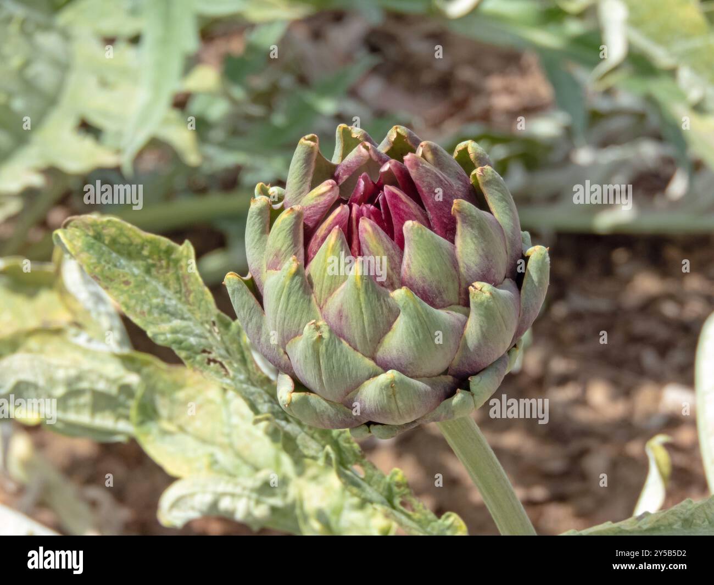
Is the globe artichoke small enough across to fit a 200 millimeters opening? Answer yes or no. Yes.
